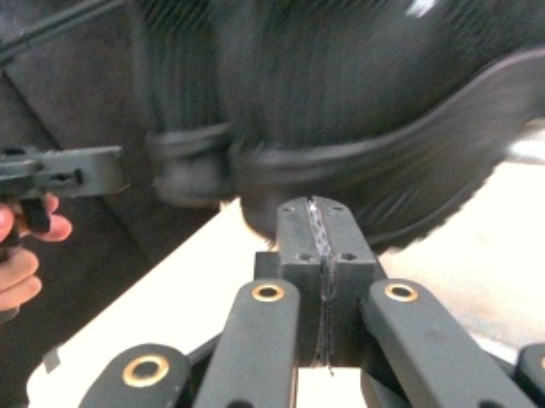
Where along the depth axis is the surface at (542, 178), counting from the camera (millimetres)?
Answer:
405 mm
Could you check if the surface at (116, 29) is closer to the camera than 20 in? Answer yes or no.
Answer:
No
